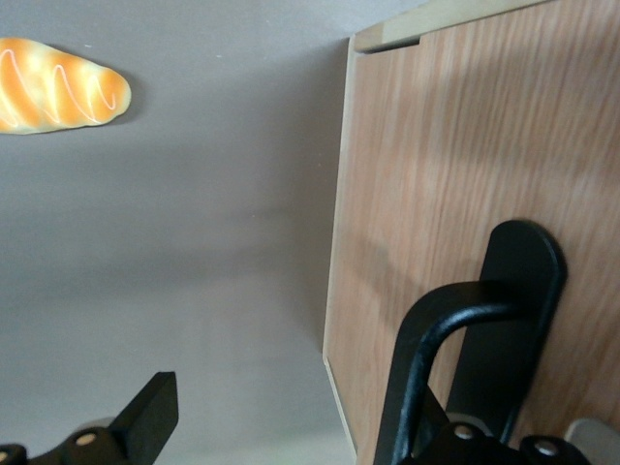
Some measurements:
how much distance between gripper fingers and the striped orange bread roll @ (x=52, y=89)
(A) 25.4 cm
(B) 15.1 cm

A

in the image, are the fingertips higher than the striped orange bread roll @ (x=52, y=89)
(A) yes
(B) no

B

